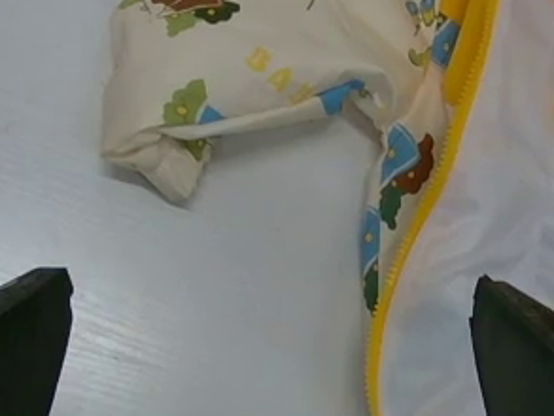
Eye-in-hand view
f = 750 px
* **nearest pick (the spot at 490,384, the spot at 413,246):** the spot at 490,384
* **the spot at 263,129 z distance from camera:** 420 millimeters
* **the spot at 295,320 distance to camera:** 397 millimeters
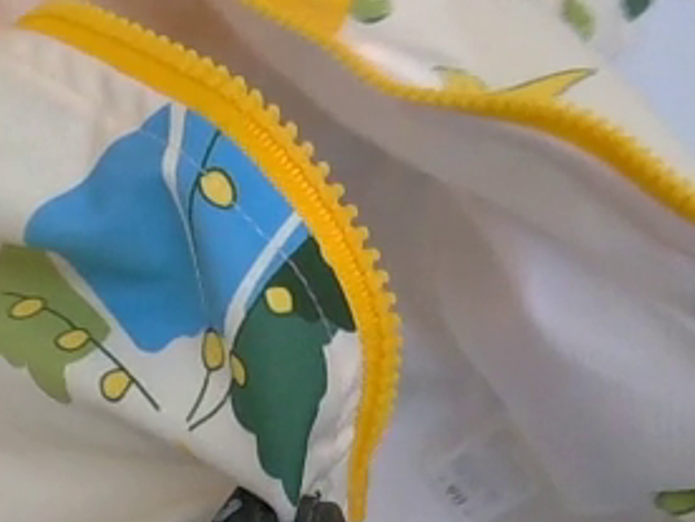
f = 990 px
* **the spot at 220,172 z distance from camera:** 142 millimeters
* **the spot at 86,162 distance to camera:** 148 millimeters
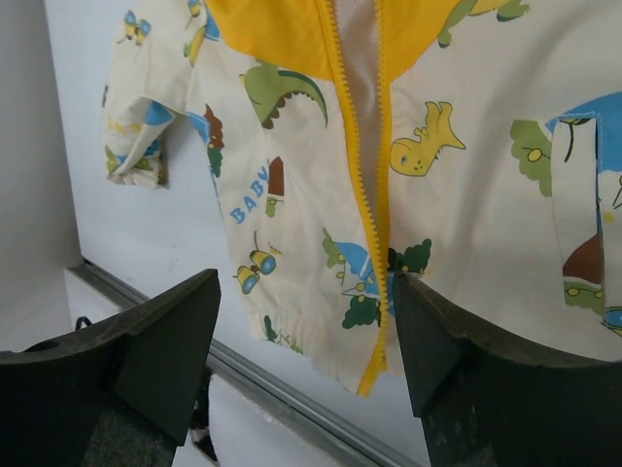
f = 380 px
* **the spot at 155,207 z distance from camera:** 436 millimeters
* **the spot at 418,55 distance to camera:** 198 millimeters
